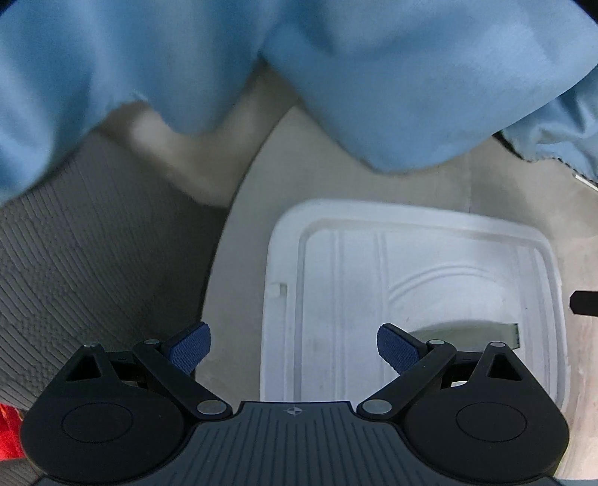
| pixel of the blue curtain | column 336, row 75 |
| the pale round tabletop @ column 239, row 262 z distance from camera | 20.9 cm |
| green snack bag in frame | N |
| closed ribbed lid position in the image | column 411, row 284 |
